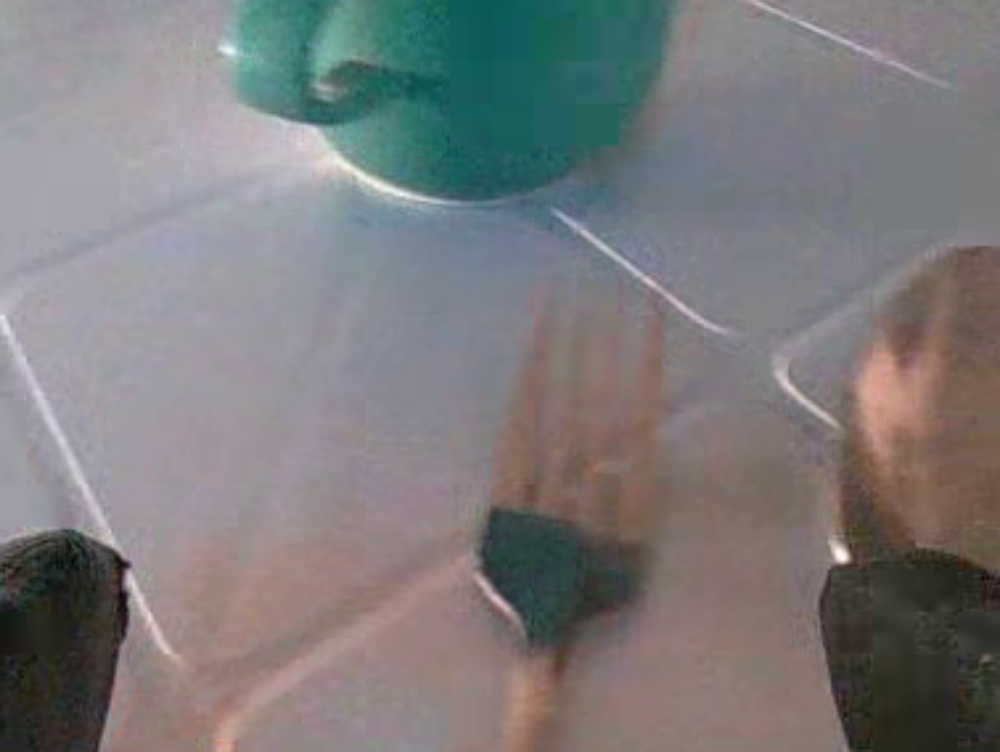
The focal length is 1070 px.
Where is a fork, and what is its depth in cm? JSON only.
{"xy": [562, 560], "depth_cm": 14.3}
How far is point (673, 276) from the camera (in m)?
0.191
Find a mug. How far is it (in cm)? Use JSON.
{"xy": [466, 38], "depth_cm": 17.9}
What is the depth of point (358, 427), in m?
0.167
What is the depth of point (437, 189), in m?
0.205
